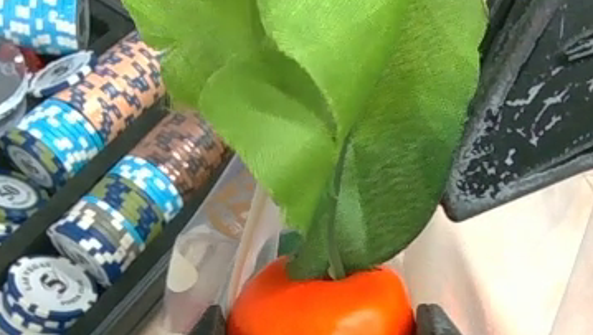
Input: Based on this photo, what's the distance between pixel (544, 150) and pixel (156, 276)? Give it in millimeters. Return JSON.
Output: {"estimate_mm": 244}
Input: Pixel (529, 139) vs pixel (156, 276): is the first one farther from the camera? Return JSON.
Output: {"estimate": false}
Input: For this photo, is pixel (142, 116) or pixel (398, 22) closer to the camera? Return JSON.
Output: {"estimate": "pixel (398, 22)"}
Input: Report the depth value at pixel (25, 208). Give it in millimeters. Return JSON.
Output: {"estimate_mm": 350}
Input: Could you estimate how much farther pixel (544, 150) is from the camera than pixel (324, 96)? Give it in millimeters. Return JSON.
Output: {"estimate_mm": 25}
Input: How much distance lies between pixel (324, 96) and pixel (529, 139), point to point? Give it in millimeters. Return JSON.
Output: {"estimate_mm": 46}
